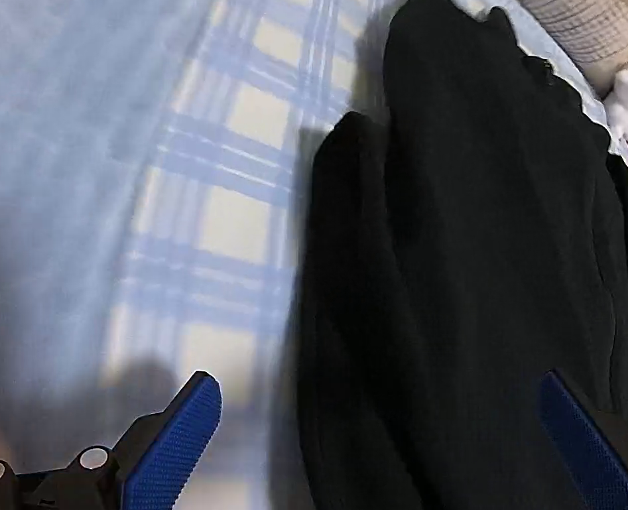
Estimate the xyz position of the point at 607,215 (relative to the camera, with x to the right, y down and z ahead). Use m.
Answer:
(0.293, -0.041, 0.338)

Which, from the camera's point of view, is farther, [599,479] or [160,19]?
[160,19]

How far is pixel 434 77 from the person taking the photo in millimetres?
250

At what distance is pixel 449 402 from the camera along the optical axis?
0.158 m

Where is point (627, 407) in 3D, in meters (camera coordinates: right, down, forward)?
(0.279, 0.141, 0.277)

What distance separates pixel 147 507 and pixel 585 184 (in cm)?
40.3

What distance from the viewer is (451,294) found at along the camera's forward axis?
17.8cm

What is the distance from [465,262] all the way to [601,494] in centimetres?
14.4

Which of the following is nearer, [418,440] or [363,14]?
[418,440]

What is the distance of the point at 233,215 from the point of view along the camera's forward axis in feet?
0.565

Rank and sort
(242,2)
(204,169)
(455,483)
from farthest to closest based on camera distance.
1. (242,2)
2. (204,169)
3. (455,483)

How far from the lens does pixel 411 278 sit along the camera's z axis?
0.180 meters

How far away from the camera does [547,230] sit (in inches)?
9.76

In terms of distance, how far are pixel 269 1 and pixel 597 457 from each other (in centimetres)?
27.3

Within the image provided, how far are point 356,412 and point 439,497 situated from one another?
2.02 inches

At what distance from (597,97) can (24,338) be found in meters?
0.927

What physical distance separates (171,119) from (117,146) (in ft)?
0.094

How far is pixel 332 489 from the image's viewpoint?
0.143 meters

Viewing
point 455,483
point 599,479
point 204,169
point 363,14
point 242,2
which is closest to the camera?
point 599,479

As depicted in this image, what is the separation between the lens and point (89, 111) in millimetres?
150

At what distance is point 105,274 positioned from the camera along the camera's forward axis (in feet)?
0.454

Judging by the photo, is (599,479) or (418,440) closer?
(599,479)

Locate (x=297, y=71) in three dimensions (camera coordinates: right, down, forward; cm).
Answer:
(-1.2, -10.3, 21.7)
